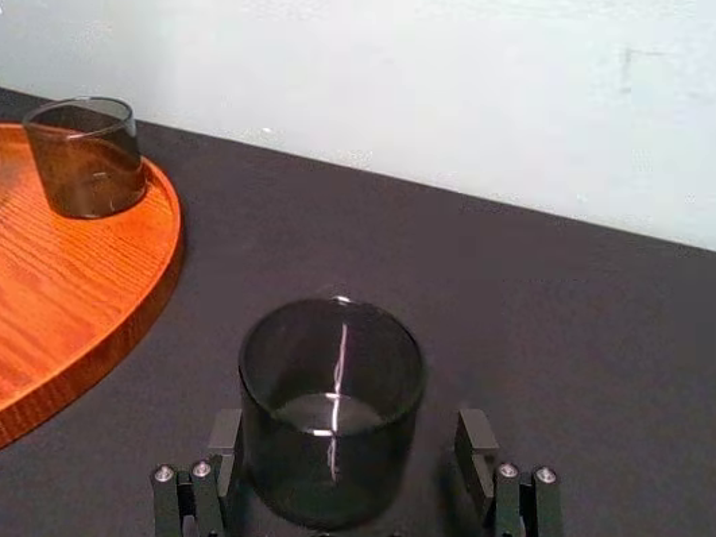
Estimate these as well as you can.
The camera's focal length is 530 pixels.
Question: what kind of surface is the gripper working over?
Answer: A flat, dark grey or black surface

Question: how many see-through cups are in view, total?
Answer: Two

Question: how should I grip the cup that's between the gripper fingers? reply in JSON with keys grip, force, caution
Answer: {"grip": "close both fingers evenly on the outer sides", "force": "gentle", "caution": "looks smooth and breakable, so keep it upright and don't squeeze hard or let it slip"}

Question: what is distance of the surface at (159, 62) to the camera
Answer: 45.6cm

